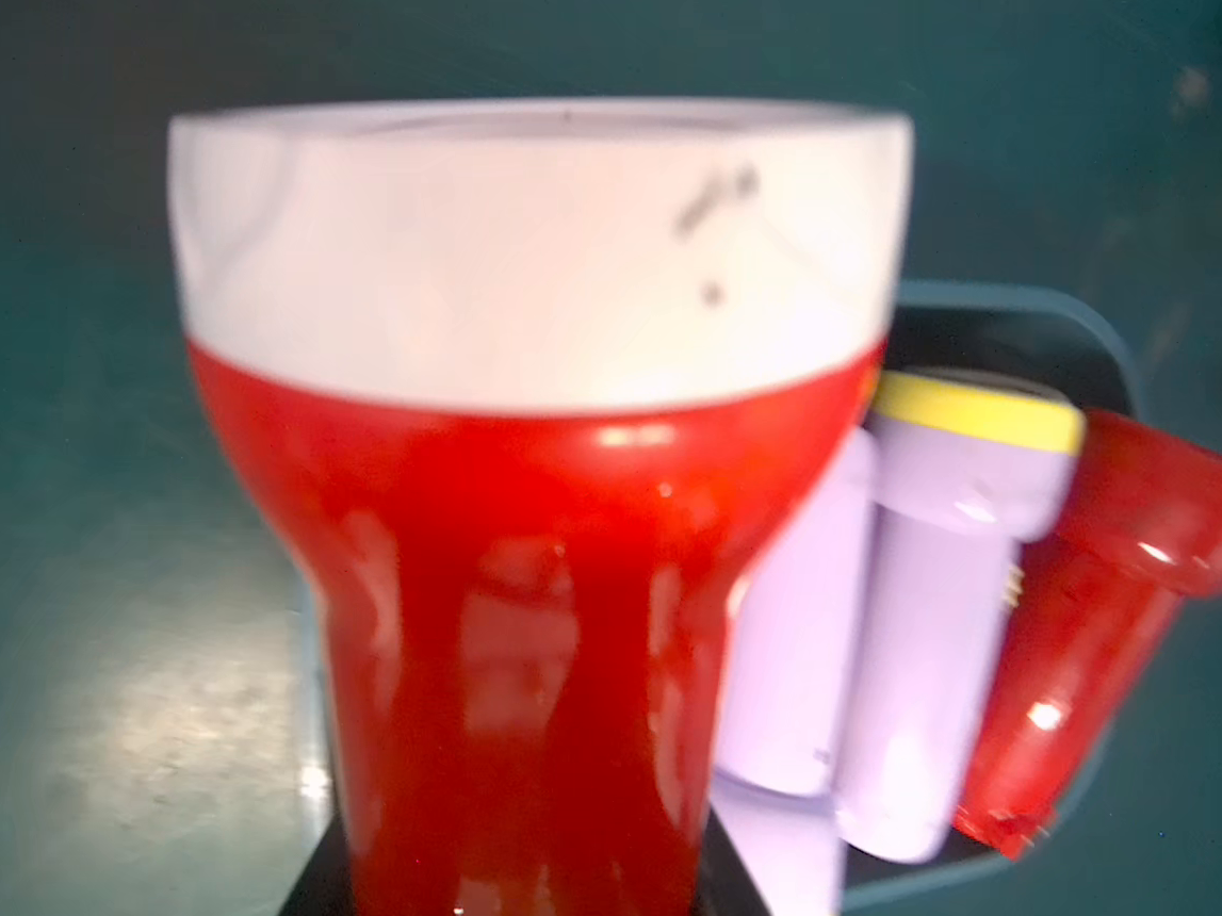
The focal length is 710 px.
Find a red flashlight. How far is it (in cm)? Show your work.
Position in the image: (1166, 524)
Opposite edges: (1005, 855), (1195, 446)
Apparent size = √((1195 - 1005)² + (855 - 446)²) = 451 px
Actual size ≈ 12.3 cm
Depth = focal length · actual size / apparent size = 710 · 12.3 / 451 = 19.4 cm
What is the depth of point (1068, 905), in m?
0.33
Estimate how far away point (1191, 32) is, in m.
0.28
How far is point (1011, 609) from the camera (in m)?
0.20
